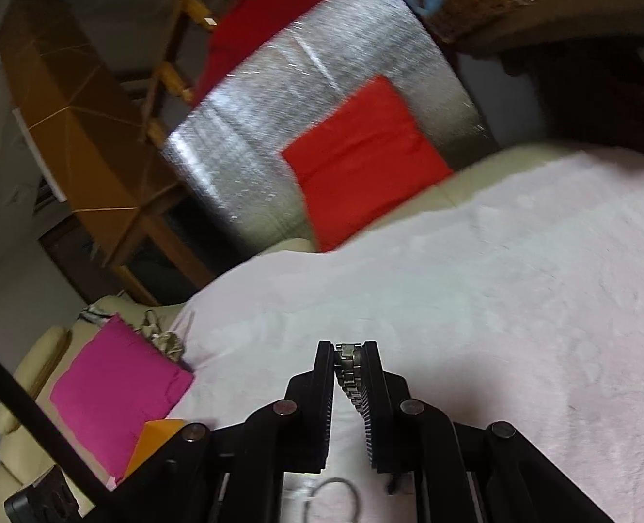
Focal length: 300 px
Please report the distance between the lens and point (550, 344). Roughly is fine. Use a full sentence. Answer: The camera is separated from point (550, 344) by 19 centimeters.
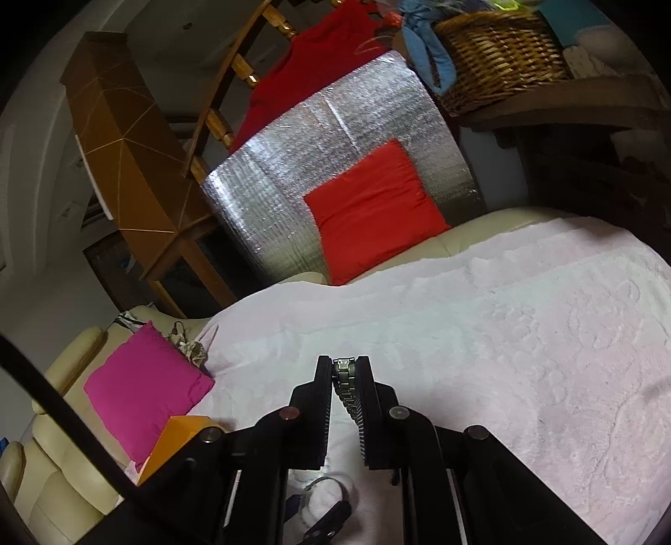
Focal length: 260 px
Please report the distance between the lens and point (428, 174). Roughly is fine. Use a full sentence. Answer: The camera is separated from point (428, 174) by 82 centimeters.
